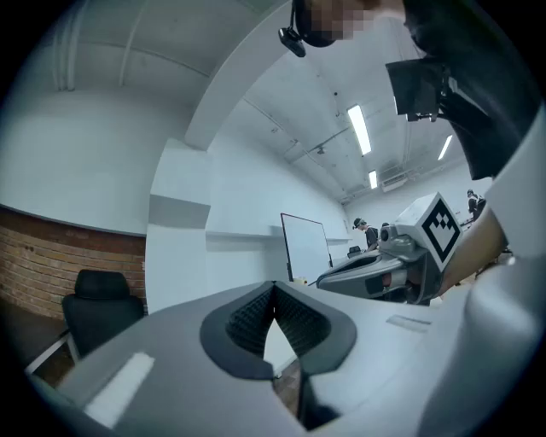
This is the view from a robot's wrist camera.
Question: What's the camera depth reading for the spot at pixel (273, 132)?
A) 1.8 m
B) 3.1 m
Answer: A

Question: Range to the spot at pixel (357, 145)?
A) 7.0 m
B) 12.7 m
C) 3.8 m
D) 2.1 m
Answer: D

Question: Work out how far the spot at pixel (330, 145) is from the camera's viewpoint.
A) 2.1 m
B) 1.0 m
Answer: A

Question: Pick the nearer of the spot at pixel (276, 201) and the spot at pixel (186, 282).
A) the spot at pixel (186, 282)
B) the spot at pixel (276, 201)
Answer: A

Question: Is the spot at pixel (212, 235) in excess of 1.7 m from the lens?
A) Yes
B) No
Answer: B

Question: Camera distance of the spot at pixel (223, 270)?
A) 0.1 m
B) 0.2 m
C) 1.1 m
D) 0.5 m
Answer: C

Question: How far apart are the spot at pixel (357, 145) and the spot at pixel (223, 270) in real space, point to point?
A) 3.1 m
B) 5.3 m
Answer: A

